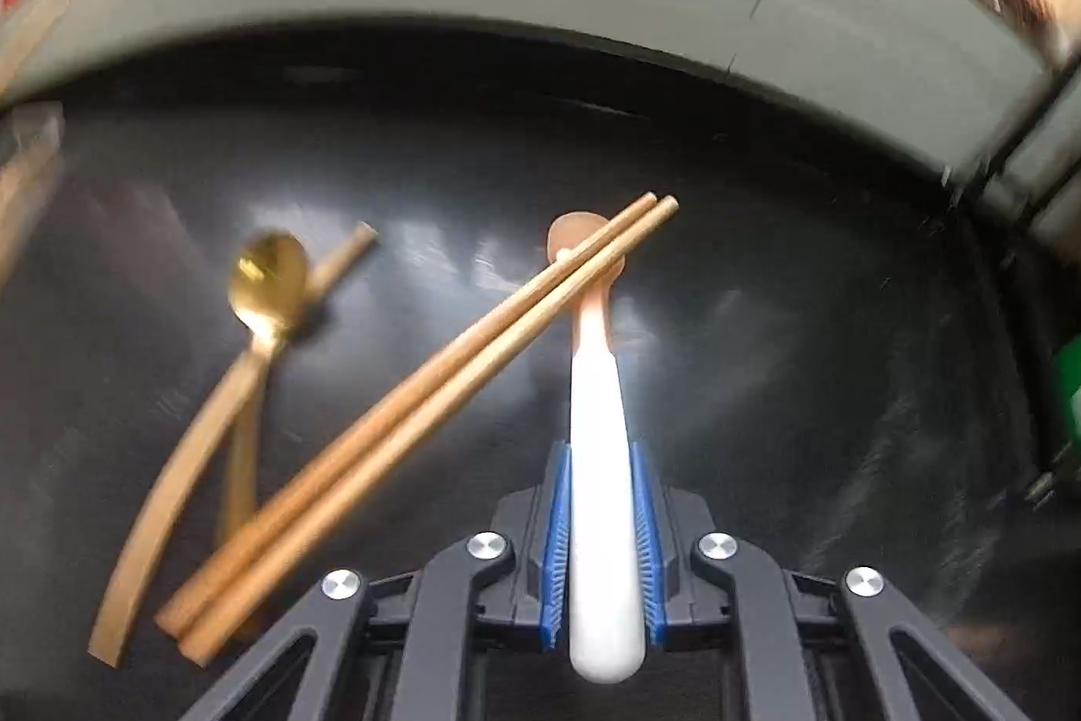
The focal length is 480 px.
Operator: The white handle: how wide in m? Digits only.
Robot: 0.014
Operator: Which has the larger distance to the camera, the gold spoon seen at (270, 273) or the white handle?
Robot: gold spoon
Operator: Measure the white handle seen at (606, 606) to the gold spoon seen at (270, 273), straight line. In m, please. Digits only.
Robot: 0.162
